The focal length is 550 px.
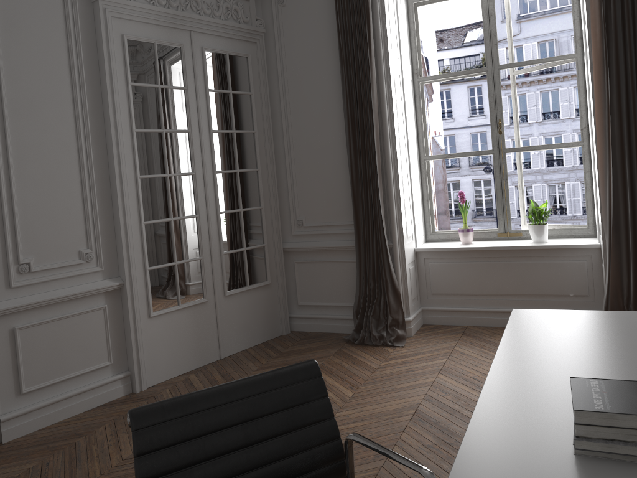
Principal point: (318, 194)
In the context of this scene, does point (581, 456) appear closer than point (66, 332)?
Yes

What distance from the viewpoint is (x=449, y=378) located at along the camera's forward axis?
143 inches

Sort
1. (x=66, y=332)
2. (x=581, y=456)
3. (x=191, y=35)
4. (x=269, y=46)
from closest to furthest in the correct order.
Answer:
1. (x=581, y=456)
2. (x=66, y=332)
3. (x=191, y=35)
4. (x=269, y=46)

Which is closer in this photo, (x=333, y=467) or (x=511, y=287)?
(x=333, y=467)

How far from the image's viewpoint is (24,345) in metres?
3.35

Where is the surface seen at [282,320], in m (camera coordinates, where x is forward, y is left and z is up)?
(4.96, 0.32, -1.14)

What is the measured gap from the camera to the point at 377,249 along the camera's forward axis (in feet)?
15.0

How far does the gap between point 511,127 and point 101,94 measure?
558 centimetres

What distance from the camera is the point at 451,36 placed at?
7746mm

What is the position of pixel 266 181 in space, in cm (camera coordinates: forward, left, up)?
(491, 46, 12)

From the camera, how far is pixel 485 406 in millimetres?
1455

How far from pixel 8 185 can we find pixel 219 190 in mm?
1583

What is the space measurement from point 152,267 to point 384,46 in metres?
2.55

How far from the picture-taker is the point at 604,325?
6.74 ft

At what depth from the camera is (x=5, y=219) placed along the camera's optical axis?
329 centimetres

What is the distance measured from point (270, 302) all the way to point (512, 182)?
4259 millimetres

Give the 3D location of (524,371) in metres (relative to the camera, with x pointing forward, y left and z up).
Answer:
(1.67, -0.62, -0.54)

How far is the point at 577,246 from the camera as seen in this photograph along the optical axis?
4.33 meters

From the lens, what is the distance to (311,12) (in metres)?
4.83

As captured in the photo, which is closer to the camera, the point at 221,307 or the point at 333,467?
the point at 333,467

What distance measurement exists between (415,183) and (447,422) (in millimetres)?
2425

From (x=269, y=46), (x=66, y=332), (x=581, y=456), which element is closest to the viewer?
(x=581, y=456)

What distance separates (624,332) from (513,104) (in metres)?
3.65
